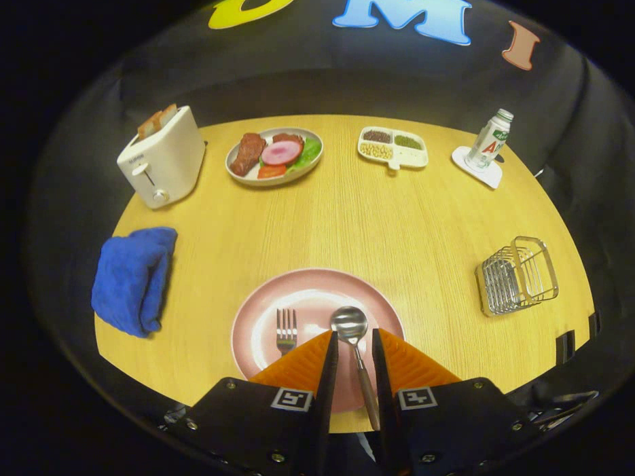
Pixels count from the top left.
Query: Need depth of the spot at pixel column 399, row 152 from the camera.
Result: 0.446 m.
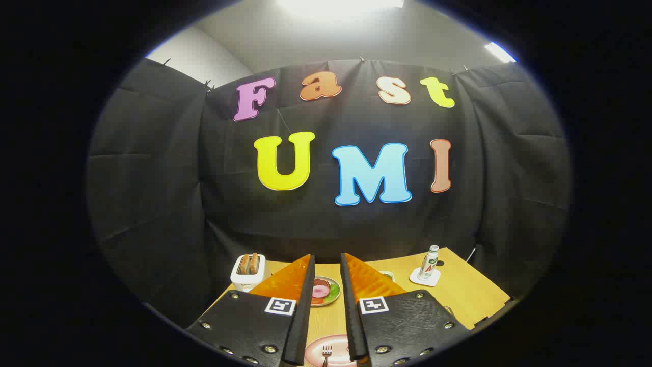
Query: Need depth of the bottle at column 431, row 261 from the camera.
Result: 0.522 m.
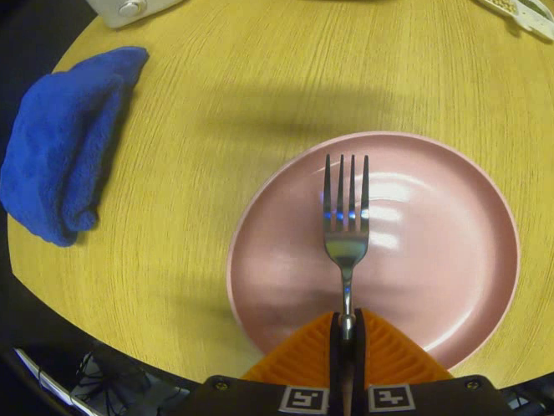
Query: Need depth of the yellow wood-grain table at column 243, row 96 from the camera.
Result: 0.209 m.
